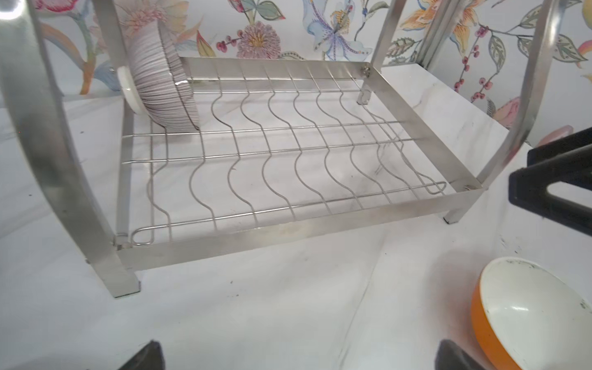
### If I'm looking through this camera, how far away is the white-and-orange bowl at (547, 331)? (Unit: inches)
Estimated at 10.6in.

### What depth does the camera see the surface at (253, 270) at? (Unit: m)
Roughly 0.276m.

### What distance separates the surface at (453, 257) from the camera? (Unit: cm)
Close to 32.6cm.

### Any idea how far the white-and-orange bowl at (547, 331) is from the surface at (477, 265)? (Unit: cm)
Roughly 8.3cm in a straight line.

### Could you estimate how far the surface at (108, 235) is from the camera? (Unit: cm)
19.0cm.

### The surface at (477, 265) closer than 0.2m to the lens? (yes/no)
No

